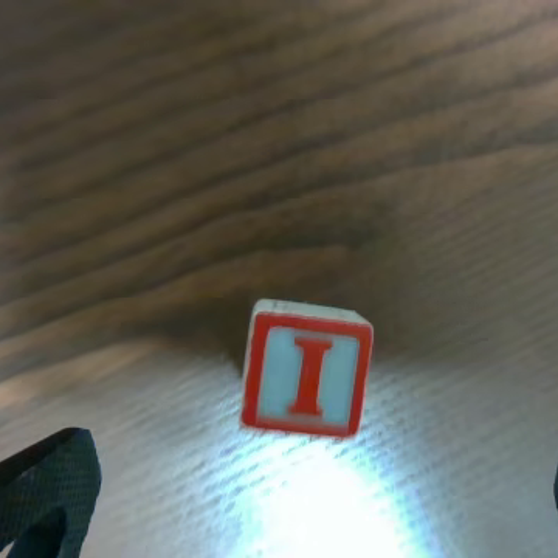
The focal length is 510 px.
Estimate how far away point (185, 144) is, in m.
0.15
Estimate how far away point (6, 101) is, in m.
0.14
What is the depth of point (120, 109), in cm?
14.6
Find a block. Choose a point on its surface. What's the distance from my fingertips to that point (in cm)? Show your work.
Where the fingertips would meet: pixel (317, 457), depth ≈ 9.5 cm
Block: pixel (310, 340), depth ≈ 12.3 cm
Ahead = object depth − fingertip depth = 12.3 − 9.5 = 2.8 cm
Right of the fingertips ≈ -0.2 cm
Down from the fingertips ≈ -1.9 cm
Distance = √(ahead² + right² + down²) = √(2.8² + (-0.2)² + (-1.9)²) = 3.4 cm
